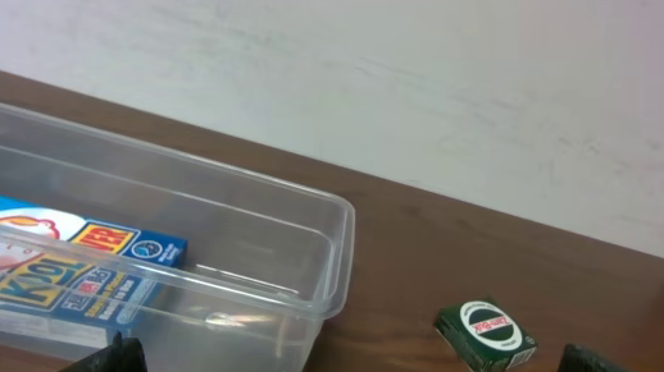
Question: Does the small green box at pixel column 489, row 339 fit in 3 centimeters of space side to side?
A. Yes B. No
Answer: B

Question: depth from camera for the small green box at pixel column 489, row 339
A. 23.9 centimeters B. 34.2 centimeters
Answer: B

